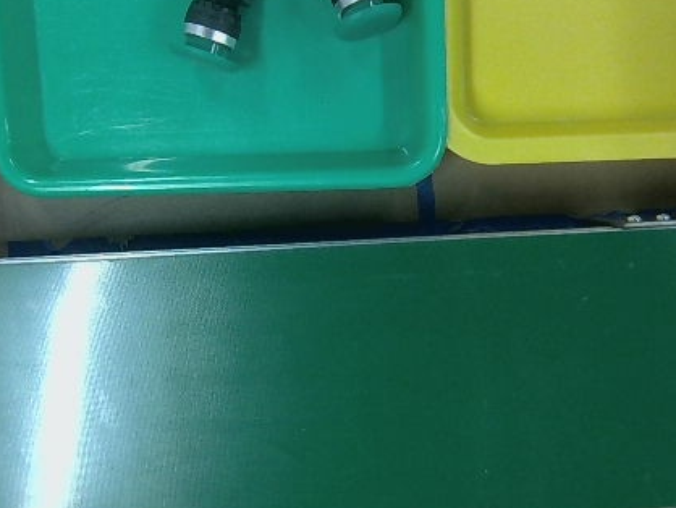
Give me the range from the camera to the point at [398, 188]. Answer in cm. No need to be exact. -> 44 cm
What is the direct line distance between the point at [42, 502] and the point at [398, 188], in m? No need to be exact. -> 0.26 m
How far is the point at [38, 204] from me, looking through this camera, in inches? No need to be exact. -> 18 in
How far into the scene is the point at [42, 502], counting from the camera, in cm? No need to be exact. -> 40 cm
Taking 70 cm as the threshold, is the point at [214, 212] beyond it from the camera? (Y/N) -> N
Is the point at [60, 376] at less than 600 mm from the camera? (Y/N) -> Y
